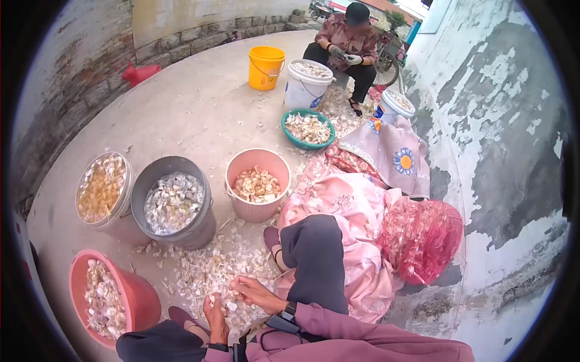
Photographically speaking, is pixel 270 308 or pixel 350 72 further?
pixel 350 72

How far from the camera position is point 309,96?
1132 millimetres

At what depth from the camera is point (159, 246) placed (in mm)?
604

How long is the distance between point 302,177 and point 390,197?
1.555ft

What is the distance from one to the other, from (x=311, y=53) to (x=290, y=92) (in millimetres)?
380

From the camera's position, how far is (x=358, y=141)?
1.003 metres

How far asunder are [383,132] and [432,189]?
0.478 m

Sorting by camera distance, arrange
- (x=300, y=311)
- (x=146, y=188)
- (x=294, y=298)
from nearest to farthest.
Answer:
(x=300, y=311) < (x=294, y=298) < (x=146, y=188)

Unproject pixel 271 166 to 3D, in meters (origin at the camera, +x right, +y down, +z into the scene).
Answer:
(-0.097, -0.032, 0.859)

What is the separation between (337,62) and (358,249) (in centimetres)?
140.6

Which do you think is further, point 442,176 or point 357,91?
point 357,91

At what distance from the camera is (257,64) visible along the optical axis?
3.850 feet

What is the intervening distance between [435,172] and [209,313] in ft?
4.395

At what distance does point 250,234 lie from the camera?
2.545ft

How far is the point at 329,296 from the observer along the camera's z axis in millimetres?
355

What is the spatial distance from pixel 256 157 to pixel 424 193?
3.087 feet

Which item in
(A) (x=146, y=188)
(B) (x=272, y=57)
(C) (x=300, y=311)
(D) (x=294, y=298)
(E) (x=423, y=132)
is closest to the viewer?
(C) (x=300, y=311)

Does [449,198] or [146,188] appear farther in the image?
[449,198]

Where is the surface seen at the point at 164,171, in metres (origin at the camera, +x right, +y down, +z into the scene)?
(-0.470, -0.009, 0.568)

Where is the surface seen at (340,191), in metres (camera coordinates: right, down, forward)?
(0.229, 0.086, 0.863)

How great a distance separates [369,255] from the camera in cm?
58.5

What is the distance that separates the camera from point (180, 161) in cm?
58.9

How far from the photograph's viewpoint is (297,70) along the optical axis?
105.5cm
